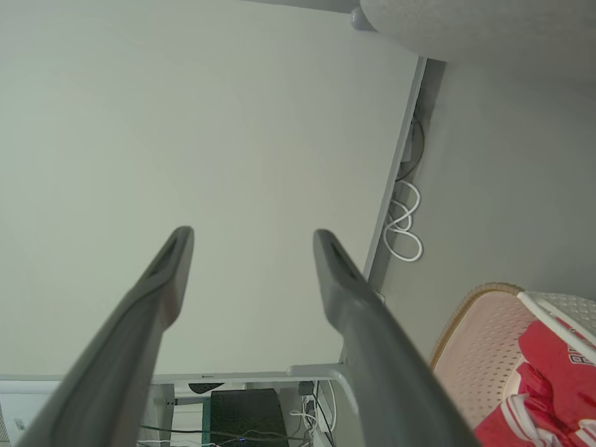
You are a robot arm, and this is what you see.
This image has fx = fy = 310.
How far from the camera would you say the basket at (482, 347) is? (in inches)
18.8
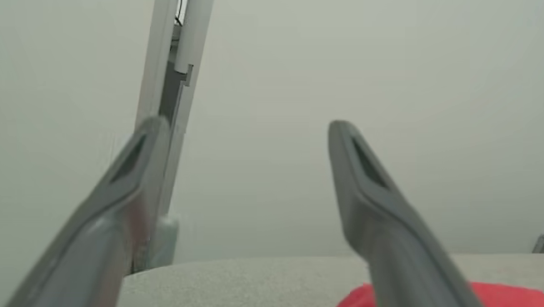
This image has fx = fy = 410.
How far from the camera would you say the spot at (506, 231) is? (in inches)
44.0
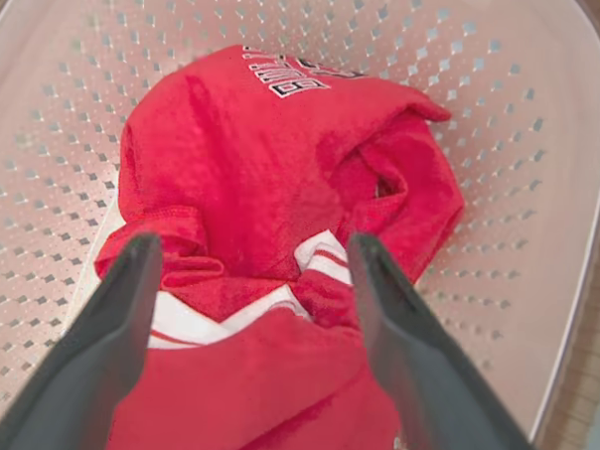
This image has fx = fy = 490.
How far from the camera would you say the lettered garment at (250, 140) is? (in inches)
8.9
